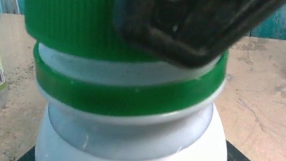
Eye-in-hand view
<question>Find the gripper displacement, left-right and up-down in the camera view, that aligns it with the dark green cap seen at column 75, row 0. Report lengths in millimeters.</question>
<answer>9 mm left, then 61 mm up</answer>
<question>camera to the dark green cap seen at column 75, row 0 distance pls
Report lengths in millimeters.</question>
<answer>43 mm</answer>
